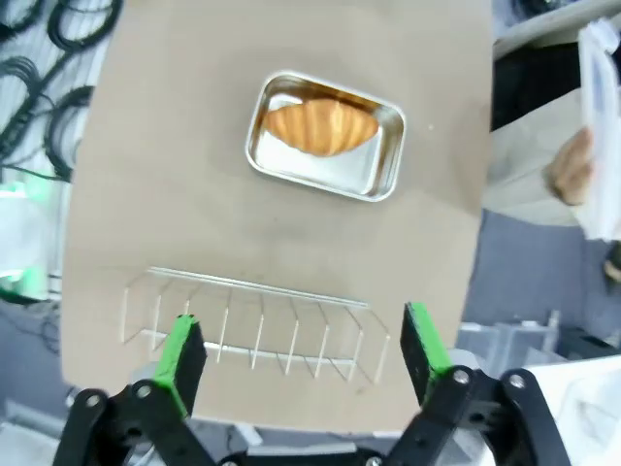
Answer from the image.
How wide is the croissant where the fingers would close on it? 7 centimetres.
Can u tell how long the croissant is 12 centimetres.
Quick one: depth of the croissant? 42 centimetres.
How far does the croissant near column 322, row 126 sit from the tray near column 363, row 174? 10 centimetres.
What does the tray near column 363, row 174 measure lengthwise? 20 centimetres.
